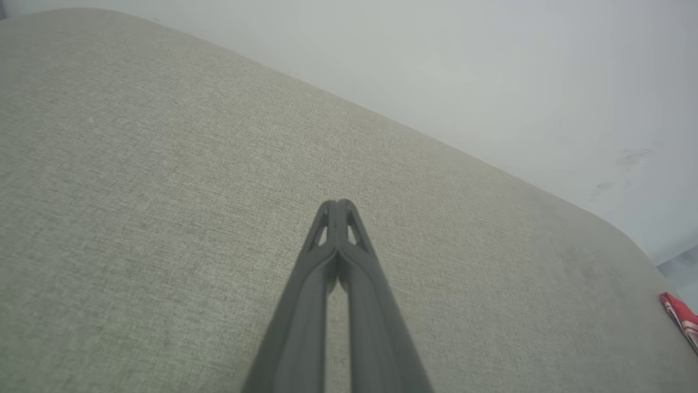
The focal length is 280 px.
1. Point 418,255 and point 644,144: which of them is farther from the lens?
Checking point 418,255 against point 644,144, the farther from the camera turns out to be point 644,144.
2. Pick the nearer of point 112,229 and point 450,75.
Weighing point 112,229 against point 450,75 for camera distance, the nearer is point 112,229.
3. distance from camera to point 514,328?
From the viewpoint of this photo, point 514,328 is 238 mm away.
4. From the camera's point of view, which is nearer: point 247,294 or point 616,69?
Out of point 247,294 and point 616,69, closest to the camera is point 247,294.
5. How distant is point 247,294 from point 418,255?
Measured point to point, point 418,255 and point 247,294 are 146 mm apart.
6. Kindly provide the distance between point 514,328 and point 616,69.
A straight line from point 514,328 to point 616,69 would be 617 mm long.
